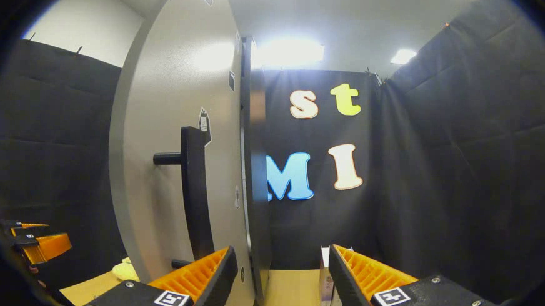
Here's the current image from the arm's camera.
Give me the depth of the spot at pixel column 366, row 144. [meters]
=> 1.140m.
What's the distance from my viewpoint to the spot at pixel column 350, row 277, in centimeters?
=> 8.7cm.
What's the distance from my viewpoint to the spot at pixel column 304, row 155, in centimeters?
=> 116.5cm.
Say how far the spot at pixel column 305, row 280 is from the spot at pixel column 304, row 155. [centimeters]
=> 76.8cm.
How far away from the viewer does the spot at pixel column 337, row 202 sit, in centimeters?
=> 103.3cm.
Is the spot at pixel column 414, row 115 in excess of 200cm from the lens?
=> No.
